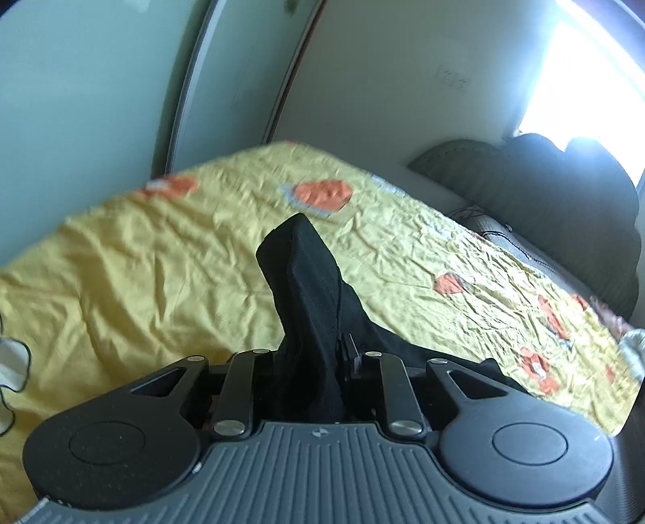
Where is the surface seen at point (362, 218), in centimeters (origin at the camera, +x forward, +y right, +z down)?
(48.6, 7.1, -8.4)

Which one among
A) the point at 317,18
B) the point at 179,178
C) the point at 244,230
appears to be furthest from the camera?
the point at 317,18

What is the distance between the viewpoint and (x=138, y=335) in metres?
0.170

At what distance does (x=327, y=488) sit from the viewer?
0.145 feet

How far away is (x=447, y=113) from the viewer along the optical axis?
1.239 metres

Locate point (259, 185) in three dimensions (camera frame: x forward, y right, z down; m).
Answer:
(0.437, -0.089, -0.128)

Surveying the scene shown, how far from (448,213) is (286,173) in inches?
45.83

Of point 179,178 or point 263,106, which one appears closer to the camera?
point 179,178

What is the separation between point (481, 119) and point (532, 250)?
71.6 centimetres

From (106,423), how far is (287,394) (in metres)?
0.058

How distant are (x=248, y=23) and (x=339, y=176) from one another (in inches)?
27.85

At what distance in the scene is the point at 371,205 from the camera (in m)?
0.572

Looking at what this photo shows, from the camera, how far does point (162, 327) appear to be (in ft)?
0.627

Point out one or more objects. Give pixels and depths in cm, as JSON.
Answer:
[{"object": "bed", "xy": [161, 282], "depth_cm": 22.1}]

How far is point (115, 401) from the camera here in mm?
60

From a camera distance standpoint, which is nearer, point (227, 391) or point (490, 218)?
point (227, 391)

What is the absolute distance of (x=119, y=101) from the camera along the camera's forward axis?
53.0cm

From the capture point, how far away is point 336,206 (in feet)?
1.603
